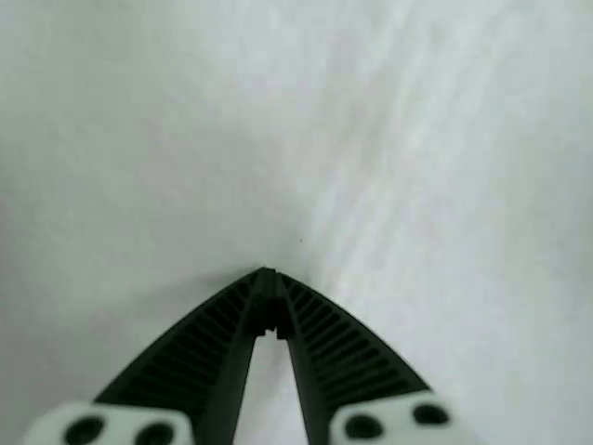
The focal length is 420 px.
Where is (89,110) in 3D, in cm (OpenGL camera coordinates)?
(-5.8, 3.2, -11.9)

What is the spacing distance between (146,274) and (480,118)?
104 millimetres

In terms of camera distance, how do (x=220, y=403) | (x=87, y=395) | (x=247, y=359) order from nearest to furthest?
(x=220, y=403) < (x=247, y=359) < (x=87, y=395)

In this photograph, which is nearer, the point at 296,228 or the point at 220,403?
the point at 220,403

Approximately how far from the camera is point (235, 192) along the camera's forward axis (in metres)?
0.12

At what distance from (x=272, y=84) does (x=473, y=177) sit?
0.06 metres

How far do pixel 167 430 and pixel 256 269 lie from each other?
57 mm

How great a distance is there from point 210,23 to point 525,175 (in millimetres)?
94

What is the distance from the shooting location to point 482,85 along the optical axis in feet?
0.36

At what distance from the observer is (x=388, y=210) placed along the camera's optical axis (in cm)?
11.8

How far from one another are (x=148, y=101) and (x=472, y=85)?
88 mm

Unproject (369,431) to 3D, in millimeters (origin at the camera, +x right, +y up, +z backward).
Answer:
(13, -36, -73)

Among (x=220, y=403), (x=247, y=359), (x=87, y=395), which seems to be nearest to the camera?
(x=220, y=403)

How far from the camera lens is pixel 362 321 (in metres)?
0.12

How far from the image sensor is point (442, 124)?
0.11 meters

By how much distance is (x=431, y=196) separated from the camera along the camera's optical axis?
117 millimetres

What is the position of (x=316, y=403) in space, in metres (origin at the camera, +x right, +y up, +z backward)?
(0.004, -0.034, -0.078)

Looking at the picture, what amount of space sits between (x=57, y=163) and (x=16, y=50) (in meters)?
0.03

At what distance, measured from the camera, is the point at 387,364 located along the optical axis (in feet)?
0.29

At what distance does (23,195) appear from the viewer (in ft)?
0.41

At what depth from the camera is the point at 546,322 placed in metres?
0.12

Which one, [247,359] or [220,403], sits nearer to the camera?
[220,403]
